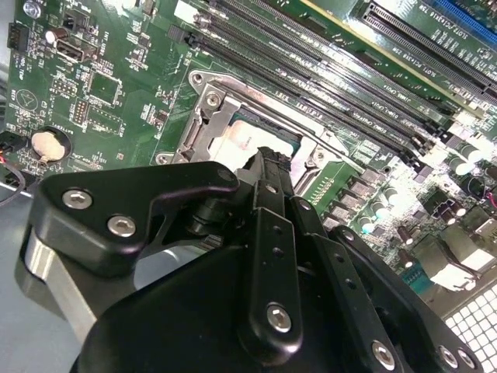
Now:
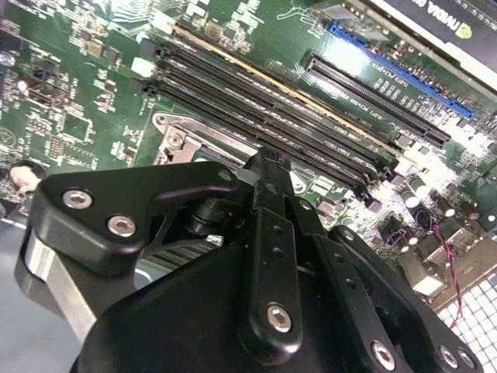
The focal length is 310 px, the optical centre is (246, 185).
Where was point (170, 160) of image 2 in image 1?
[205, 124]
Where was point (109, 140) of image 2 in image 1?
[139, 102]
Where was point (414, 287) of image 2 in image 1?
[462, 262]
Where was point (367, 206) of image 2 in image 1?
[417, 172]
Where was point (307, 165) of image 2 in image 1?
[353, 129]
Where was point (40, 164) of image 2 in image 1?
[63, 130]
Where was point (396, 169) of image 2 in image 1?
[450, 131]
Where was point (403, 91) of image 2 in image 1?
[461, 44]
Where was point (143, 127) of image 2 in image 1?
[177, 86]
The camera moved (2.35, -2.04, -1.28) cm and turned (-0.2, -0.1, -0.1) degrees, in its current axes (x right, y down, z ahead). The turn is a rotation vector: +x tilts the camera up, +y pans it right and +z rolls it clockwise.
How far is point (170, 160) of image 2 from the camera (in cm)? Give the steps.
In image 1: (205, 124)
Lens distortion: small
Corrected for the turn = (205, 124) rotated by (0.2, 0.1, 0.1) degrees = (206, 123)
Parallax in y = 123 - 160 = -37 px
Pixels from centre = 123 - 185 = -62 px
Depth = (focal length * move down - pixels from centre * move ahead) / parallax = (310 * (-2.04) - (-62) * (-1.28)) / (-37) = (-632.4 - 79.36) / (-37) = -711.76 / (-37) = 19.2 cm
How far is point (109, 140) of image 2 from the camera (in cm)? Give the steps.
In image 1: (139, 102)
Lens distortion: small
Corrected for the turn = (139, 102) rotated by (0.2, 0.1, 0.1) degrees = (140, 101)
Parallax in y = 101 - 140 = -39 px
Pixels from centre = 101 - 185 = -84 px
Depth = (focal length * move down - pixels from centre * move ahead) / parallax = (310 * (-2.04) - (-84) * (-1.28)) / (-39) = (-632.4 - 107.52) / (-39) = -739.92 / (-39) = 19.0 cm
